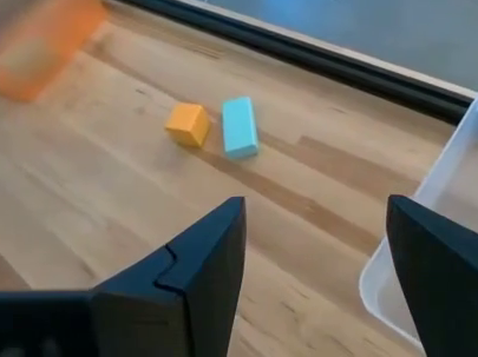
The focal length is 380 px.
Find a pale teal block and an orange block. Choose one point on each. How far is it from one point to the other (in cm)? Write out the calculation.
Pale teal block: at (239, 125), depth ≈ 37.1 cm
Orange block: at (187, 126), depth ≈ 36.4 cm
Difference across the image ≈ 4.9 cm
Depth difference = 37.1 − 36.4 = 0.7 cm
Distance = √(difference across the image² + depth difference²) = √(4.9² + 0.7²) = 4.9 cm
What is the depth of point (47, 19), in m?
0.466
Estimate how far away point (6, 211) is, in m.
0.390
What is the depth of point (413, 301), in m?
0.088
